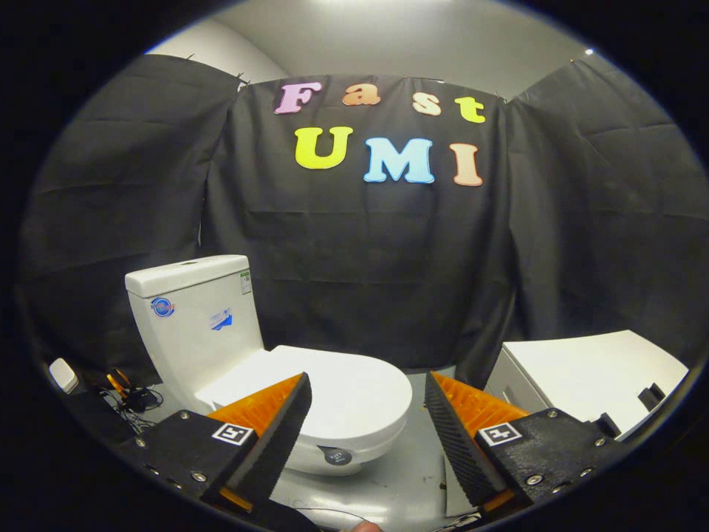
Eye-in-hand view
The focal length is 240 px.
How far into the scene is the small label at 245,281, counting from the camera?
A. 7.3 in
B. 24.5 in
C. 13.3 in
B. 24.5 in
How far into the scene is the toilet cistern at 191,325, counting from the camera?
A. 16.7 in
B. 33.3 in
A. 16.7 in
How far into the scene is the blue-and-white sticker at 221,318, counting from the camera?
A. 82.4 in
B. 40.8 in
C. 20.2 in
C. 20.2 in
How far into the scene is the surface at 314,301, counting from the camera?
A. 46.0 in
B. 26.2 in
A. 46.0 in
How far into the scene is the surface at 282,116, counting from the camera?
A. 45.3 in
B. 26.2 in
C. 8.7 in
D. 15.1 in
A. 45.3 in
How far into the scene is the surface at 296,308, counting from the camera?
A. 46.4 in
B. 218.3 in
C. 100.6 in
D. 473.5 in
A. 46.4 in
